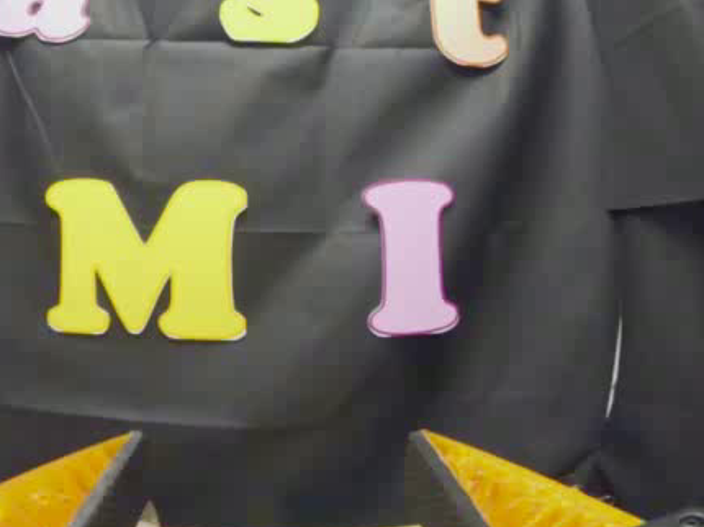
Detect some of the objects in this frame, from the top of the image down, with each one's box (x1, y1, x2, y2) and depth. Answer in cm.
1. yellow letter: [46, 178, 247, 342]; 88.2 cm
2. pink letter: [362, 180, 458, 337]; 88.1 cm

